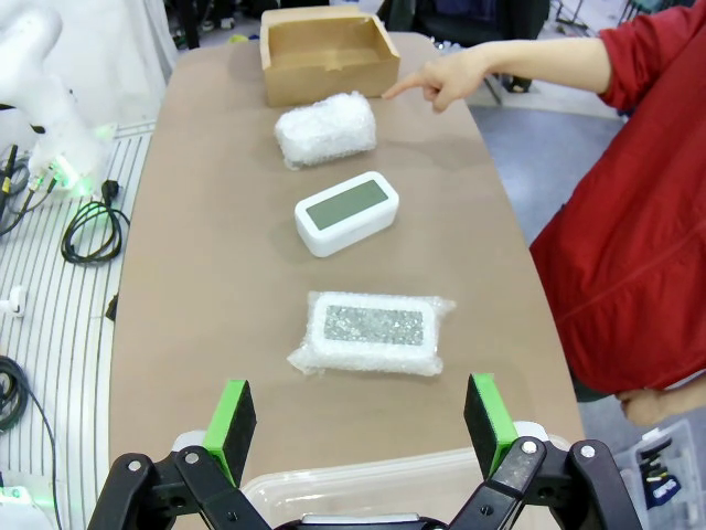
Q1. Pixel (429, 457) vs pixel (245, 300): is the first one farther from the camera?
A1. no

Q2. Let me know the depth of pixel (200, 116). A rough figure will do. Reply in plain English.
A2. I'd say 678mm.

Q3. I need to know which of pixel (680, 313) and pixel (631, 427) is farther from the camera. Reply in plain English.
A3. That's pixel (631, 427).

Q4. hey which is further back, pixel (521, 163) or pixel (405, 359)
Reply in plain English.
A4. Pixel (521, 163), by depth.

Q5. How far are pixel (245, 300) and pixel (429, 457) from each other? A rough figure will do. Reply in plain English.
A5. Somewhere around 296mm.

